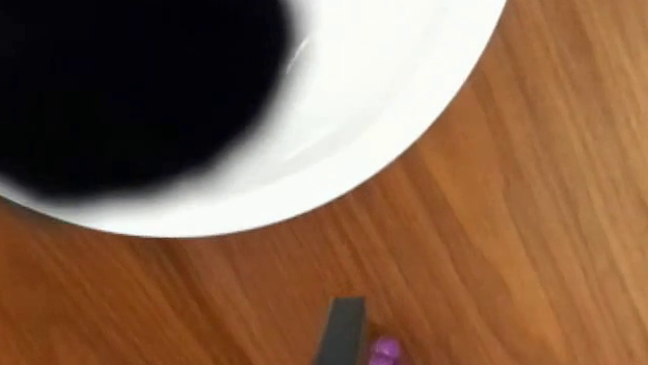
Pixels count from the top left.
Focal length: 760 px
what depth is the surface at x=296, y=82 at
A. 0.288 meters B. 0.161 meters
A
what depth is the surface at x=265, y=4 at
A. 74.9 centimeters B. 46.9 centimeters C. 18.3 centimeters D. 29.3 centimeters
D
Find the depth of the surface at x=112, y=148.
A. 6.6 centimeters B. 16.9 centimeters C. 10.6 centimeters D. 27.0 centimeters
D
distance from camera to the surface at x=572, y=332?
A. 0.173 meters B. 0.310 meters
B
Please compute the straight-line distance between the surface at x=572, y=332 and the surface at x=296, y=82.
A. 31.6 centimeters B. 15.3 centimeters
B
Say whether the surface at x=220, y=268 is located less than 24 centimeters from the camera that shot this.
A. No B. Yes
A
